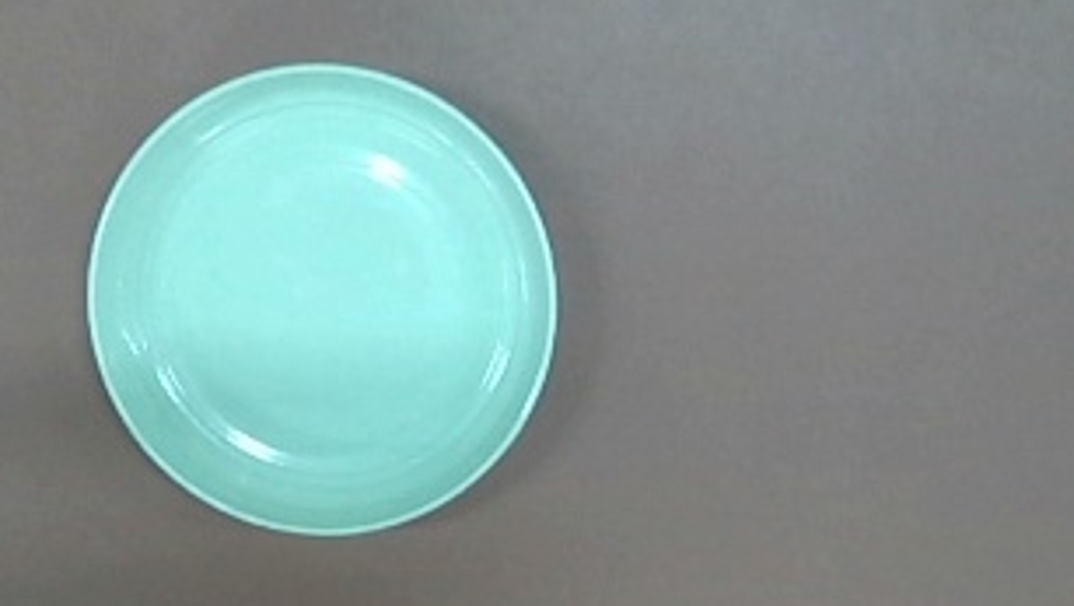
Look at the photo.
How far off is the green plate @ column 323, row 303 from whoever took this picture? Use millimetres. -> roughly 592mm
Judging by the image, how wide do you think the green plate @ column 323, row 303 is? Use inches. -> roughly 7.8in
